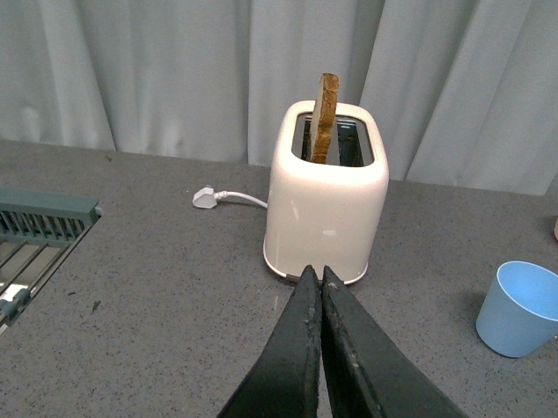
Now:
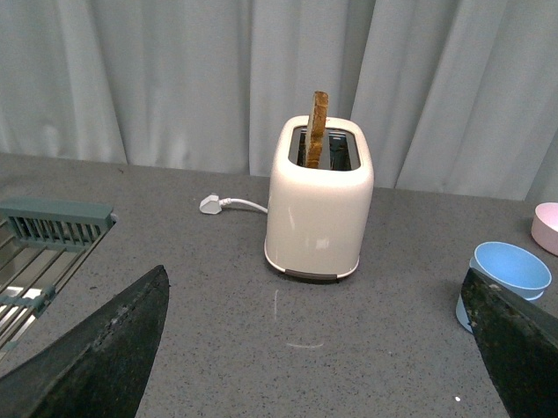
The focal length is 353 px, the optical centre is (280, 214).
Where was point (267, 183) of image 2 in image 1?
[268, 176]
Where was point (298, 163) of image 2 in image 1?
[303, 155]
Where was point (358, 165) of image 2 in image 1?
[371, 160]
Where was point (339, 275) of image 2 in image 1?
[346, 282]
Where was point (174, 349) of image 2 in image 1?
[160, 368]
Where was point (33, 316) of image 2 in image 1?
[5, 324]
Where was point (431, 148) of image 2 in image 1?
[447, 138]
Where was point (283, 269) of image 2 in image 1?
[284, 274]
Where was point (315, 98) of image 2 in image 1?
[323, 81]
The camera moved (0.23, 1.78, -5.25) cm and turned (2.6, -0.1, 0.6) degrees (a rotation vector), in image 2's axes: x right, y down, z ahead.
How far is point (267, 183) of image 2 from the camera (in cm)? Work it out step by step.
Match in image 1: (268, 176)
Lens distortion: small
Corrected for the turn = (268, 176) rotated by (-2.6, 0.1, -0.6) degrees = (268, 192)
Shift in y = 192 - 183 = 9 px, too small to triangulate
Depth by eye ≈ 71.4 cm
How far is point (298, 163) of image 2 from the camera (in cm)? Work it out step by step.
Match in image 1: (303, 155)
Lens distortion: small
Corrected for the turn = (303, 155) rotated by (-2.6, 0.1, -0.6) degrees = (303, 171)
Shift in y = 171 - 163 = 8 px, too small to triangulate
Depth by eye ≈ 46.2 cm
